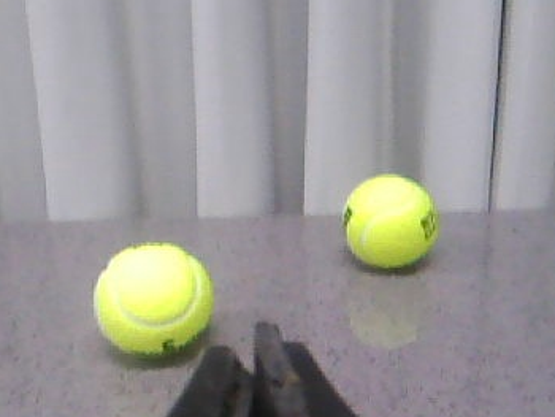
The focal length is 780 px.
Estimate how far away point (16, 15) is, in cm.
64.9
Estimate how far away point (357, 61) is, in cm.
65.0
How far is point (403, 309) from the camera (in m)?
0.50
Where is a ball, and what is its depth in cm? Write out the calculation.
Position in the image: (156, 289)
Endpoints: (94, 299), (213, 299)
Size in pixels = 213 - 94 = 119 px
Real size ~ 6.7 cm
Distance from the camera = focal length * real size / size in pixels = 780 * 6.7 / 119 = 43.9 cm
